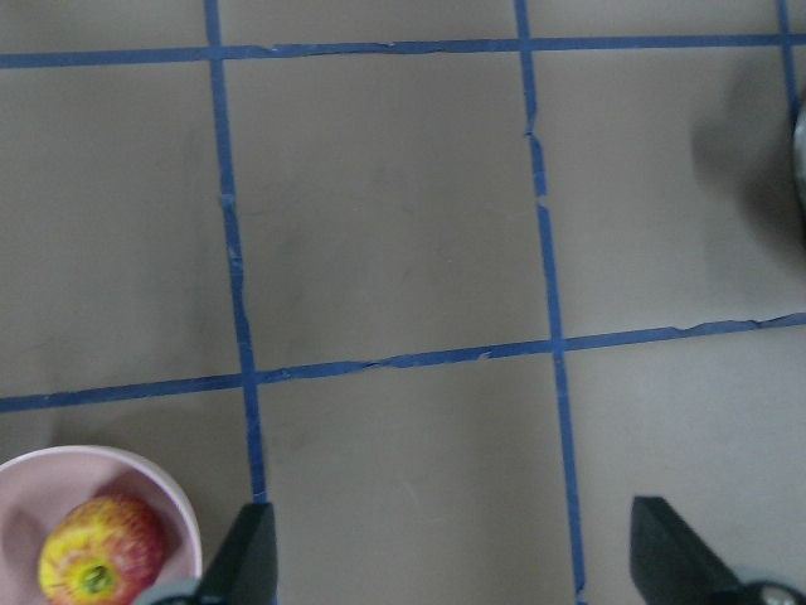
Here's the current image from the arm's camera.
**Question:** To get my fingers lined up with the bowl at (45,482), which way and how far do I move sideways? Roughly is fine.
**Answer:** Probably 258 mm to the left.

